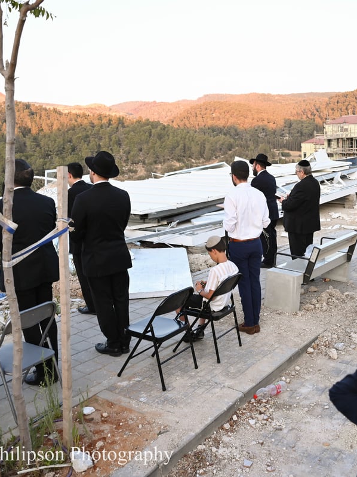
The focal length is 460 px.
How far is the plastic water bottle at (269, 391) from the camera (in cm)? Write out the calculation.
Edges: (253, 397), (286, 385)
Real size ≈ 32.8 cm
Size in the image = √((286 − 253)² + (397 − 385)²) = 35 px
Distance = focal length × real size / size in the image = 460 × 32.8 / 35 = 431.1 cm
